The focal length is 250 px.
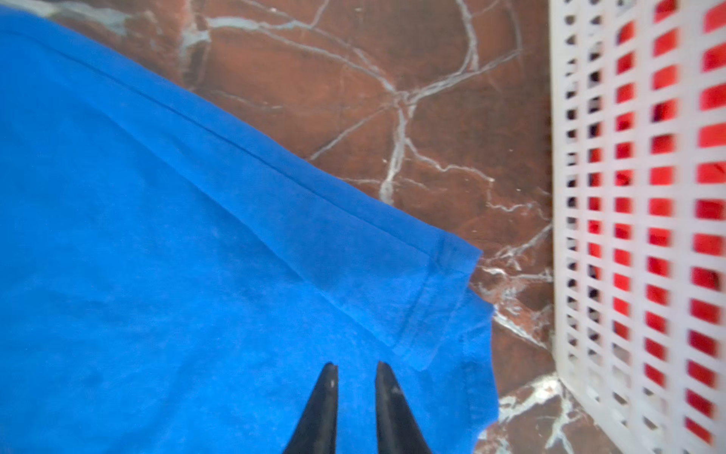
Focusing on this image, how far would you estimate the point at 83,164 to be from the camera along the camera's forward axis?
0.356ft

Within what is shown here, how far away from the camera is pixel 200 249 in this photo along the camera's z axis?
121 mm

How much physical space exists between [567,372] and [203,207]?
21.9 cm

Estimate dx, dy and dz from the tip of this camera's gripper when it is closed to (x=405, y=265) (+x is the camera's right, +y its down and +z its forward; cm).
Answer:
(2.7, -3.3, 3.2)

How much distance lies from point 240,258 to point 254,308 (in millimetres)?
25

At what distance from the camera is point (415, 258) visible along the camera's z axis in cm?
12.7

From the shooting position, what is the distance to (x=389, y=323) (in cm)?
12.8

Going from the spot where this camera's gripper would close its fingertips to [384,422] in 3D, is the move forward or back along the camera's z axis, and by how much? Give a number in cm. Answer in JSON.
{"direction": "back", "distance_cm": 2.5}

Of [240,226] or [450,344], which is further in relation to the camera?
[450,344]

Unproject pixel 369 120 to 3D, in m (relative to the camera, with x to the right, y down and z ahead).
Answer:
(0.008, -0.052, 0.132)

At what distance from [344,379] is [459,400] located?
7.1 cm

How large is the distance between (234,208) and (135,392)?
0.095m

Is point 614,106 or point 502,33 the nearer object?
point 614,106

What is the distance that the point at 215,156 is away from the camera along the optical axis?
11.0cm

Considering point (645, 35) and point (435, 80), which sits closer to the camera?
point (645, 35)

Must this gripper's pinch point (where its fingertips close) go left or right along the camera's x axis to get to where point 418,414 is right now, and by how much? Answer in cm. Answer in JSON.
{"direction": "right", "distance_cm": 3.9}

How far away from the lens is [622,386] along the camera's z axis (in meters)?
0.115

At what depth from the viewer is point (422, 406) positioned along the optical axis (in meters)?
0.150

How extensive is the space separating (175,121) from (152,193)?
0.033 meters

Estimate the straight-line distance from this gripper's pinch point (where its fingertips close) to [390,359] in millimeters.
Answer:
58

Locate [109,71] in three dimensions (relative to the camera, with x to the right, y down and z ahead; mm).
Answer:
(-100, -60, 104)

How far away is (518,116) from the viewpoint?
149 mm

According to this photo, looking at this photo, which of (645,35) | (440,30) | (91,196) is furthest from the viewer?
(440,30)

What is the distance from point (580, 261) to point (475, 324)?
62 mm

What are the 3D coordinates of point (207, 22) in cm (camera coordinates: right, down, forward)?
(-6.5, -8.6, 11.4)

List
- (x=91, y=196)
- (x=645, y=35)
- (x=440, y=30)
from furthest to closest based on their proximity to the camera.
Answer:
(x=440, y=30)
(x=91, y=196)
(x=645, y=35)

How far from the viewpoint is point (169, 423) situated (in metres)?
0.125
